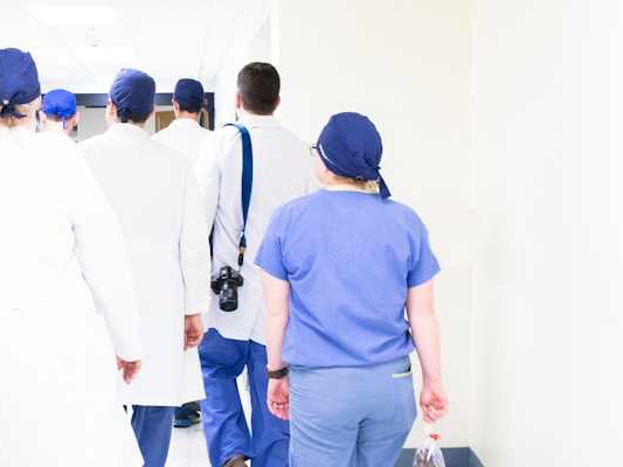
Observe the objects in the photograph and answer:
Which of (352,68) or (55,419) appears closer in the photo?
(55,419)

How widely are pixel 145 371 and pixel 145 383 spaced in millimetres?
40

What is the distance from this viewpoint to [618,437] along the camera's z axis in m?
2.65

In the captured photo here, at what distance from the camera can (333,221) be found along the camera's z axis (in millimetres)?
2493

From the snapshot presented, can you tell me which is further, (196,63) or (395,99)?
(196,63)

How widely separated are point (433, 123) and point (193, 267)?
1143 mm

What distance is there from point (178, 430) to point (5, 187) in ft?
9.75

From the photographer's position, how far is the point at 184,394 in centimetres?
340

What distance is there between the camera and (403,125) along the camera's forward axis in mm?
3948

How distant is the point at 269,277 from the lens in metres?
2.59

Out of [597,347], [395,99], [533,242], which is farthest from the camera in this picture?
[395,99]

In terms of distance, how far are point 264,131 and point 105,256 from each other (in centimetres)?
127

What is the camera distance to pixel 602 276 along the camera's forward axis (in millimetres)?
2723

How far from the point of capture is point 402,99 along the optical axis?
3949 mm

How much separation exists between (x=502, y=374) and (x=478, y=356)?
10.2 inches

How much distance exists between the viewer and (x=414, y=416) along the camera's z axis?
2.64 meters

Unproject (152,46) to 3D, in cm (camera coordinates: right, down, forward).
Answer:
(-149, -176, 964)

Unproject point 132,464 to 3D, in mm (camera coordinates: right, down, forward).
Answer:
(-423, 550, 2435)

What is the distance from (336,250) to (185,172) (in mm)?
961

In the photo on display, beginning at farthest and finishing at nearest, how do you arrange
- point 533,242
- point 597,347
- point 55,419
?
1. point 533,242
2. point 597,347
3. point 55,419

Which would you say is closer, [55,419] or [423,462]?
[55,419]

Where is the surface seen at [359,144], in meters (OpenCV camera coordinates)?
(0.11, -0.21, 2.51)

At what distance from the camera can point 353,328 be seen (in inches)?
98.5
